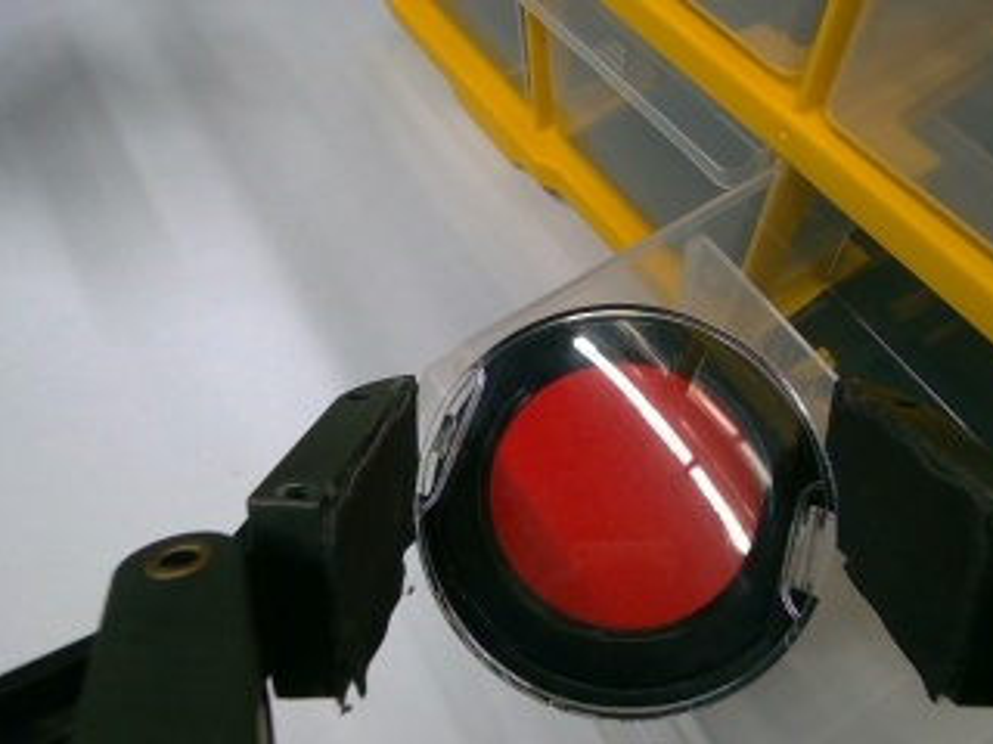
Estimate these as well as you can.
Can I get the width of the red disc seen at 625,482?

Around 3.3 cm, I'd say.

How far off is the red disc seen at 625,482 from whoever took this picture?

8.6 cm from the camera.

